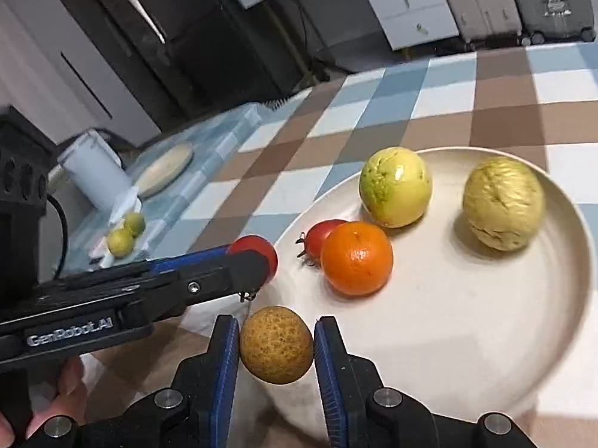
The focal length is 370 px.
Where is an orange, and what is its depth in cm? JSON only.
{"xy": [358, 257], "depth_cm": 19.3}
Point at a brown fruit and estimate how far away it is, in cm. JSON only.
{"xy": [276, 352], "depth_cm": 11.5}
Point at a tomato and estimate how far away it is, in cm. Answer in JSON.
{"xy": [259, 241], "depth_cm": 19.1}
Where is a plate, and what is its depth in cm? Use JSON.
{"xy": [468, 335], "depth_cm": 15.8}
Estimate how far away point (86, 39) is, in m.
2.354
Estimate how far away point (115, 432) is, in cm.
7.2
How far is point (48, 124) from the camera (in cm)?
274.4
